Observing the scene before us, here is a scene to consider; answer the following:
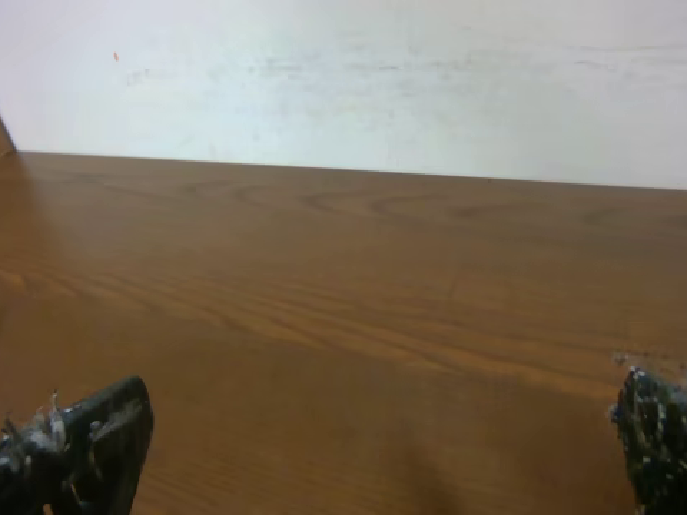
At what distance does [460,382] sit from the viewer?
310 mm

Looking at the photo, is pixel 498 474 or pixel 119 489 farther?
pixel 498 474

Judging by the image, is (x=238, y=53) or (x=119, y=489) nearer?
(x=119, y=489)

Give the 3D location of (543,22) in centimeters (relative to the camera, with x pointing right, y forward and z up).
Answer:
(21.4, 48.0, 25.3)

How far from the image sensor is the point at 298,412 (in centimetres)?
30.8

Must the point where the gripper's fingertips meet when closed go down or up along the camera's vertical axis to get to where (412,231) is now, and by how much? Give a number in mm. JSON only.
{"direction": "up", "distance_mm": 63}

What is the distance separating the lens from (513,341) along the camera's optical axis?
33.6cm

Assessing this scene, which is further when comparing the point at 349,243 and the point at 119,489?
the point at 349,243

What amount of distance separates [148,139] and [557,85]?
635 millimetres

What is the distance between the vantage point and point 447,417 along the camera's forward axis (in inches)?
11.36

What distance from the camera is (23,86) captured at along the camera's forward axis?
86.1cm

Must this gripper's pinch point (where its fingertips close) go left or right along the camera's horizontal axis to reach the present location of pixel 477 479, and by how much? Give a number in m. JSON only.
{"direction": "right", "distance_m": 0.068}

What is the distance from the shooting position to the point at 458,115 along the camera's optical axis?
0.565 metres

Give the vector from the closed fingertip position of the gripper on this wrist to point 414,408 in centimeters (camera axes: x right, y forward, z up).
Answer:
(4.0, 20.3, -6.3)

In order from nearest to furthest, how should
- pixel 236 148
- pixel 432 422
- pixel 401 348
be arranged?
pixel 432 422 < pixel 401 348 < pixel 236 148

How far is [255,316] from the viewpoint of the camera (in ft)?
1.315

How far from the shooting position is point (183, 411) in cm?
32.2

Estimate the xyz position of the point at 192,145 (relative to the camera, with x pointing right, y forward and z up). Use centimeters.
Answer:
(-24.1, 76.1, 18.0)

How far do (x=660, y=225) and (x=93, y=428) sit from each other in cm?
51.5

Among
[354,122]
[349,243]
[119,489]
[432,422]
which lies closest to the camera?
[119,489]

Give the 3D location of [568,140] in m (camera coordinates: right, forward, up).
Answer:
(0.265, 0.527, 0.137)

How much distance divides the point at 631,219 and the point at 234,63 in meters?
0.543

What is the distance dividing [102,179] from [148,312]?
416 millimetres

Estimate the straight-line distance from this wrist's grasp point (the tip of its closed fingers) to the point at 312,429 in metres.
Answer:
0.215

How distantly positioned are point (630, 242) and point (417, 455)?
306 mm

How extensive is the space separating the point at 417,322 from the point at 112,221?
43.2cm

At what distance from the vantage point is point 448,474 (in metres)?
0.256
